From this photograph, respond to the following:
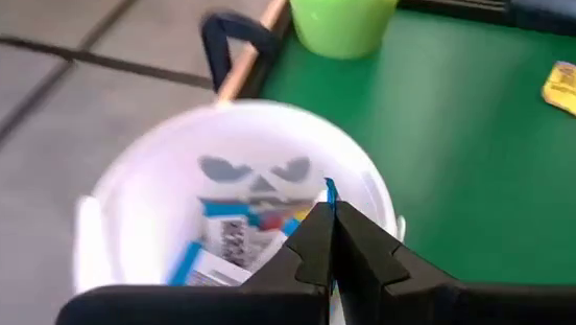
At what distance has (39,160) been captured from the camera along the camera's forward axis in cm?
138.0

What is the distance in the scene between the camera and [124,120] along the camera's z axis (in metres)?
1.469

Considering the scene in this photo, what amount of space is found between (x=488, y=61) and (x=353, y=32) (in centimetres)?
16.7

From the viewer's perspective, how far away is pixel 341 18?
33.7 centimetres

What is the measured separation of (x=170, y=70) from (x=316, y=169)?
62.09 inches

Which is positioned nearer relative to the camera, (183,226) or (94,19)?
(183,226)

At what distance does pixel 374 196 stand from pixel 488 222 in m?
0.165

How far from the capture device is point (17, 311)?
1.078m

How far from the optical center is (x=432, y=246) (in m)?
0.266

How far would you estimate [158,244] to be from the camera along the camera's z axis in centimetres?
21.2

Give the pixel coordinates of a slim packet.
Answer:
(331, 192)

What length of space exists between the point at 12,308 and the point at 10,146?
0.679m

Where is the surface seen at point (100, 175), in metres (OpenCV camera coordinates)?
(-0.719, 0.048, 1.328)

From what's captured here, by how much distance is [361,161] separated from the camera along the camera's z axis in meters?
0.178

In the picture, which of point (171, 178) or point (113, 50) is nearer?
point (171, 178)

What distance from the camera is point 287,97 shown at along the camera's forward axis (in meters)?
0.358

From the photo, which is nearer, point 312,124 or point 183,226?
point 312,124

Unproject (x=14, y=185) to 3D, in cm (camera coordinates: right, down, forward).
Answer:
(-104.0, 8.7, 132.3)
